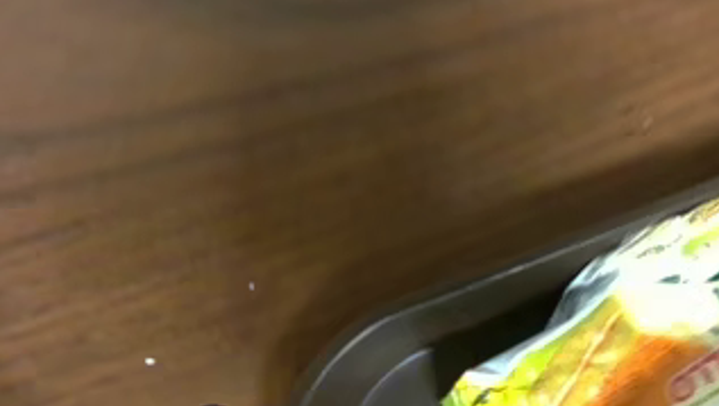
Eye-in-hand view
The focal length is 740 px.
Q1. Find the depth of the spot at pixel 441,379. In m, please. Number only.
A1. 0.186

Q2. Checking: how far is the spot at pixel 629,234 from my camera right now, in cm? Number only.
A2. 18.1

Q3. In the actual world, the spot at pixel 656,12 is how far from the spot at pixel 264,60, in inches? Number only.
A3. 4.4

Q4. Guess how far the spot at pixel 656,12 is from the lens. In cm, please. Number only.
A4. 19.9

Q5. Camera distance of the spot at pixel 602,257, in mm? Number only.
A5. 180

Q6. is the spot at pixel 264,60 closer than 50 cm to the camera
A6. Yes.

